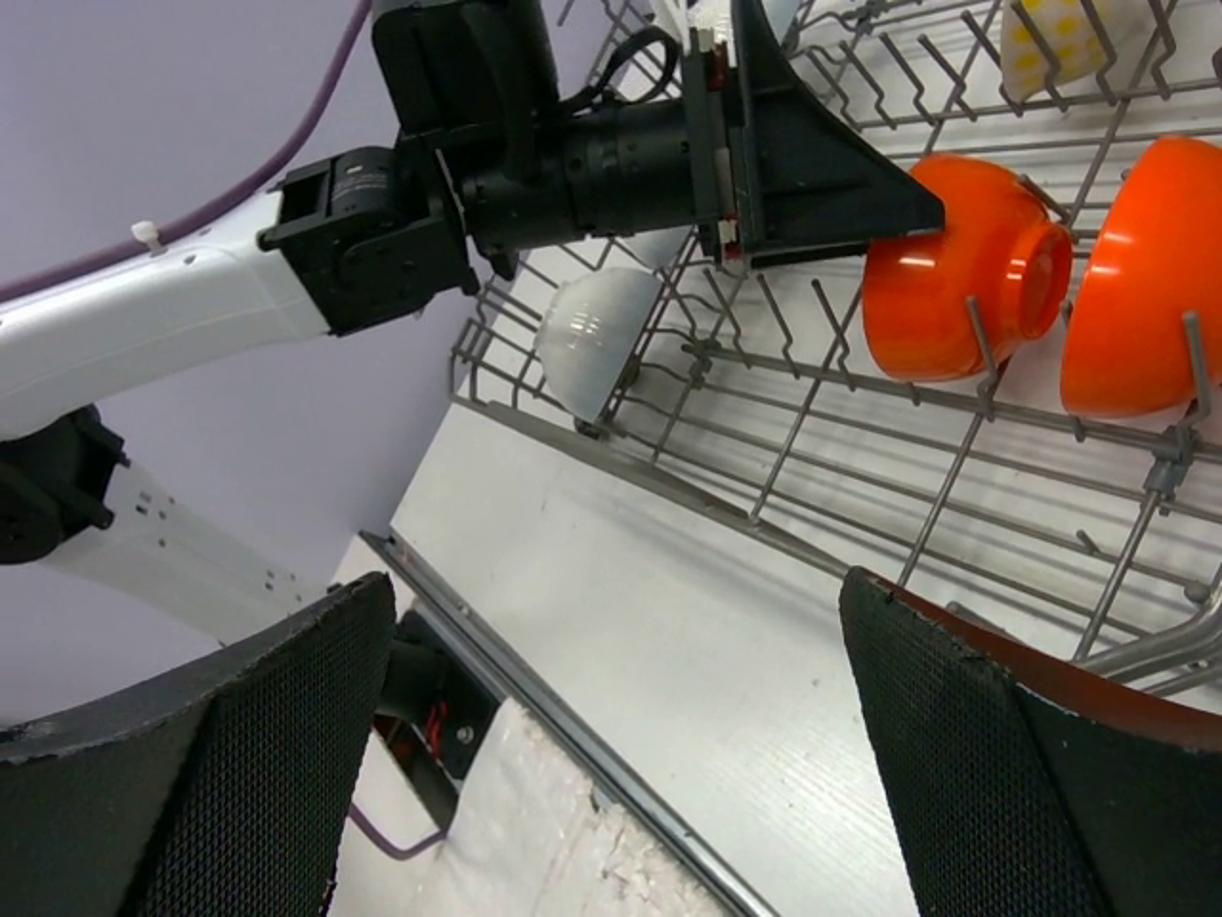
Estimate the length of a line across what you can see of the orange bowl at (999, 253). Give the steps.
Physical size ≈ 9.7 cm
Edges: (910, 381), (1018, 179)
Size in pixels = √((1018 − 910)² + (381 − 179)²) = 229 px
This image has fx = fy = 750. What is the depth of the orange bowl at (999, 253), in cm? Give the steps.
Depth = focal length × physical size ÷ size in pixels = 750 × 9.7 ÷ 229 = 31.8 cm
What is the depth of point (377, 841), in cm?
64.7
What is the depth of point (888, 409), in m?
0.44
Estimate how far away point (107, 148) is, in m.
0.67
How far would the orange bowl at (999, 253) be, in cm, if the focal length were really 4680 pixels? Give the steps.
Depth = focal length × physical size ÷ size in pixels = 4680 × 9.7 ÷ 229 = 198.2 cm
